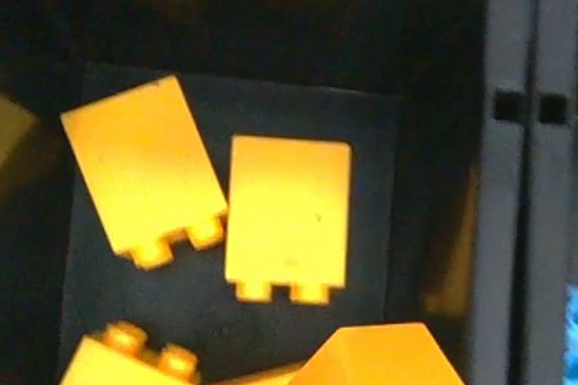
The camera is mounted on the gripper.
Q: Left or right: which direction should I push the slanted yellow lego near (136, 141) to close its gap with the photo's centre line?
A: right
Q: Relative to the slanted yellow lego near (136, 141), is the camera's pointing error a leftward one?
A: no
